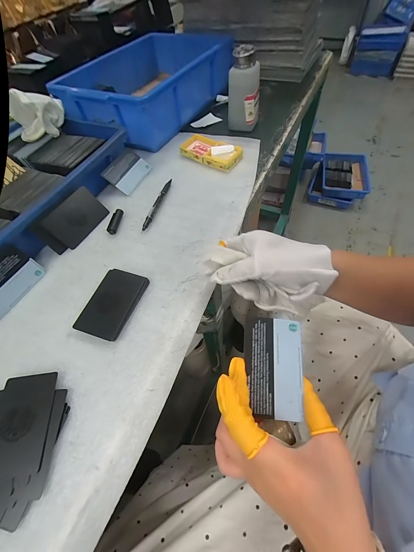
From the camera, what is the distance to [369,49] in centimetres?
188.4

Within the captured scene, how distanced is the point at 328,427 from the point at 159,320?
193 mm

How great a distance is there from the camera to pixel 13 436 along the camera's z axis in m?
0.228

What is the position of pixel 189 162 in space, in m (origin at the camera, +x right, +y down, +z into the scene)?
(-0.032, -0.210, 0.452)

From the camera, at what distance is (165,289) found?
1.026 feet

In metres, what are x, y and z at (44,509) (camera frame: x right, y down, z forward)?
(-0.136, 0.196, 0.205)

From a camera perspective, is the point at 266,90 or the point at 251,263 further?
the point at 266,90

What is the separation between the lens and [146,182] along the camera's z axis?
433 millimetres

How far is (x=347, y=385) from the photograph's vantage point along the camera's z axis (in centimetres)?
37.2

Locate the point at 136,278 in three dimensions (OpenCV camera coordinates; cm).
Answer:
(-9.1, 0.3, 31.6)

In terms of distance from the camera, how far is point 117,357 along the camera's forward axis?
271mm

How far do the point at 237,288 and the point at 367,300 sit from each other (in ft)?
0.506

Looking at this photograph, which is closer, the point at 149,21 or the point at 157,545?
the point at 157,545

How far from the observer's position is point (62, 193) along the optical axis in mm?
348

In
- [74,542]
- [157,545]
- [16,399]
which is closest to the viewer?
[74,542]

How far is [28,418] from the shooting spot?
0.237 m

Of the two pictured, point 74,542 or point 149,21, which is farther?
point 149,21

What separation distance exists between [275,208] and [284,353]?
108.7 cm

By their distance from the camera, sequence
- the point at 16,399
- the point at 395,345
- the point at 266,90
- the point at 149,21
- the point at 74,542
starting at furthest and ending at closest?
the point at 149,21, the point at 266,90, the point at 395,345, the point at 16,399, the point at 74,542

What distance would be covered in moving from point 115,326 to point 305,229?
129.5 cm

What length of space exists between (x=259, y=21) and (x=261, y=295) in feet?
2.072

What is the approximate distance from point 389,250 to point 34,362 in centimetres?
142.8

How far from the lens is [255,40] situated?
56.3 cm
